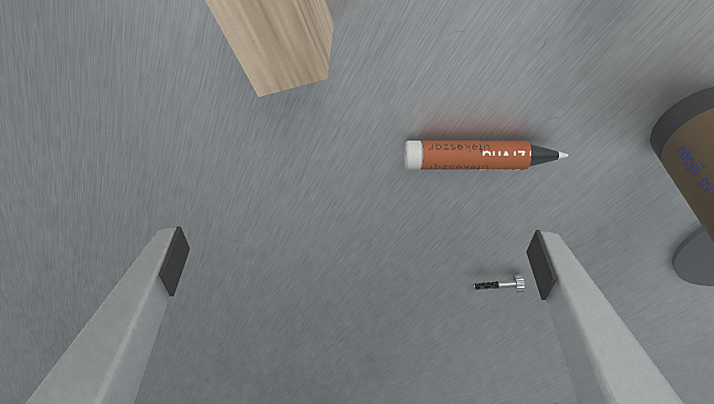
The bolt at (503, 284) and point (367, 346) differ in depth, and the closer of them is the bolt at (503, 284).
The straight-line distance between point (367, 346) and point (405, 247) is 6.8 inches.
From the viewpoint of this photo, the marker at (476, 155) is 9.9 inches away.
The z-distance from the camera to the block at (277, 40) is 6.7 inches.
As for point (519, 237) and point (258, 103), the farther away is point (519, 237).
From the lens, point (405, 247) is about 13.4 inches away.
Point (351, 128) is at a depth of 10.2 inches.
